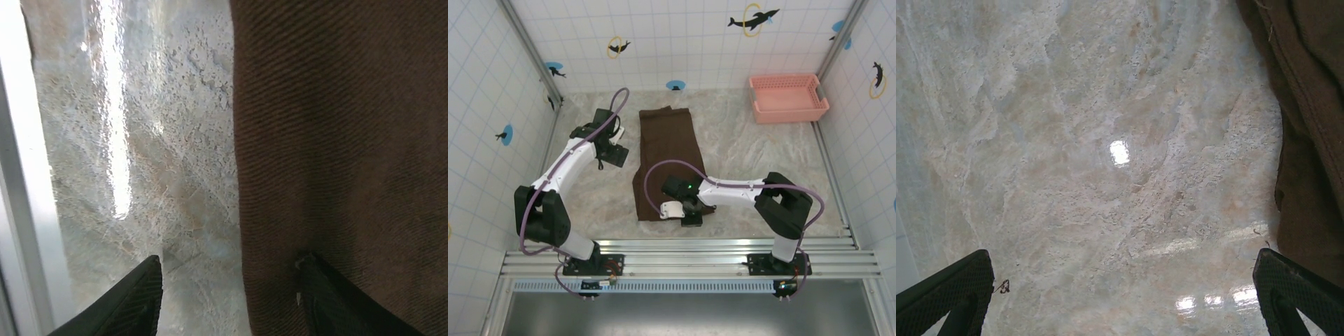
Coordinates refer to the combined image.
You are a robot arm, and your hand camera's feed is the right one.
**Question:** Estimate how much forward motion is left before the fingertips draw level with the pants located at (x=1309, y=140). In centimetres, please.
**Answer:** 9.7 cm.

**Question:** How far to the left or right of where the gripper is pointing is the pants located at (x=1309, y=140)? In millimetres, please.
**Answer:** That's 121 mm to the right.

